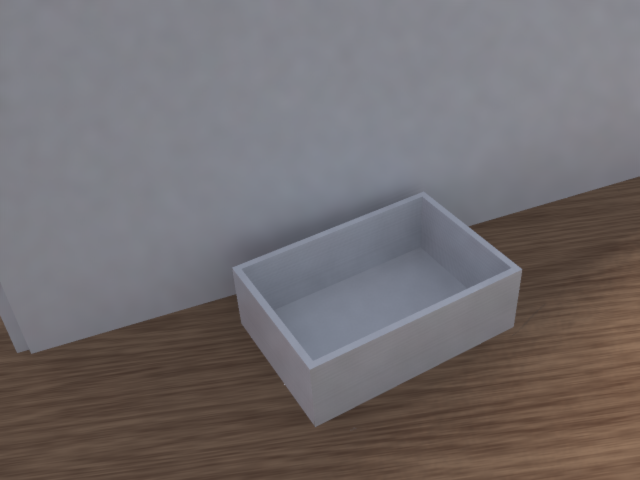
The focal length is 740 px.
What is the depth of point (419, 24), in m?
0.345
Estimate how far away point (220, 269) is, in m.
0.386
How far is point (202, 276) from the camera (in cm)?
38.4
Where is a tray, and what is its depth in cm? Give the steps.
Location: (373, 294)
Edges: (263, 352), (485, 240)
Span in pixels = sqrt((485 - 263)**2 + (352 - 240)**2) = 249 px
True span ~ 12.1 cm
Distance = focal length * true span / span in pixels = 740 * 12.1 / 249 = 36.0 cm
